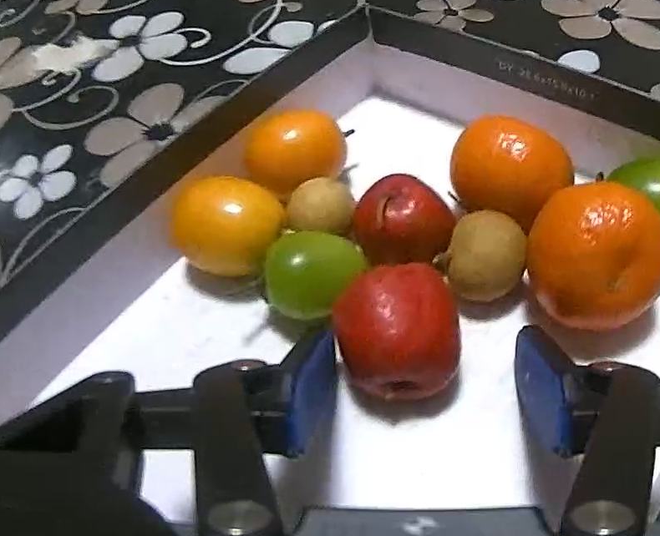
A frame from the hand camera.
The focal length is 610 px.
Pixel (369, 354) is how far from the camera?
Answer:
roughly 15.5 cm
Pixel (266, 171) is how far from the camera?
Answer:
roughly 20.7 cm
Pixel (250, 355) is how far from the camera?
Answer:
roughly 18.9 cm
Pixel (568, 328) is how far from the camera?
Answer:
roughly 17.6 cm
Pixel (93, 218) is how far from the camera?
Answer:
roughly 18.3 cm
